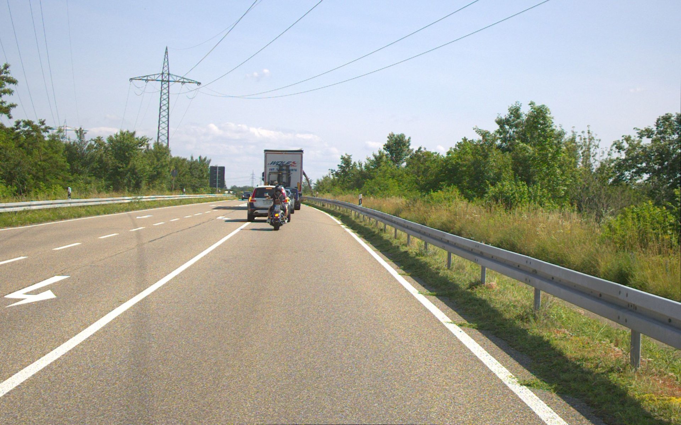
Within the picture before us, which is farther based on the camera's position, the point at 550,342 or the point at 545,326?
the point at 545,326

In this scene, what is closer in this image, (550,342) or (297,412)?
(297,412)

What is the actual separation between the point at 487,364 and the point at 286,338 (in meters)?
2.45

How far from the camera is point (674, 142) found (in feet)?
134

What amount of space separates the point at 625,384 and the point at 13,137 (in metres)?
64.4

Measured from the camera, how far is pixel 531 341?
1167 cm

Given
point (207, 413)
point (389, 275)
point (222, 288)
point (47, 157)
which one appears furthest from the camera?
point (47, 157)

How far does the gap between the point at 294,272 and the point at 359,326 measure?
7.97m

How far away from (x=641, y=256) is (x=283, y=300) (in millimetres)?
8094

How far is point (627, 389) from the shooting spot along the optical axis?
8797 mm

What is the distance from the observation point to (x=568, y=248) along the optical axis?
90.6 feet

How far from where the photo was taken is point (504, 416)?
26.7 feet

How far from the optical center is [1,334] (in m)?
12.1

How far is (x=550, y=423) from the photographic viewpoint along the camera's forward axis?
309 inches

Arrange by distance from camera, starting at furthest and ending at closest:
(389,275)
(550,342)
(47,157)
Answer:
(47,157) → (389,275) → (550,342)

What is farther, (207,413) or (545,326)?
(545,326)

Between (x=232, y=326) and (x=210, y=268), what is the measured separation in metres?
8.72

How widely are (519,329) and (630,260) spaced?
32.3ft

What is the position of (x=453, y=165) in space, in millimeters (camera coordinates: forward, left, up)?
(68805, -6518, 2387)

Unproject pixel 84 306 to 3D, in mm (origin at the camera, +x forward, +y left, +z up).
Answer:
(14795, 3086, -1188)

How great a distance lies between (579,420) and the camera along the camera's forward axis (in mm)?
8005

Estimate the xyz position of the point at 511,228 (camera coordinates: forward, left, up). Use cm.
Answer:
(3307, -471, -56)

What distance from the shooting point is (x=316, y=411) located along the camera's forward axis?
323 inches
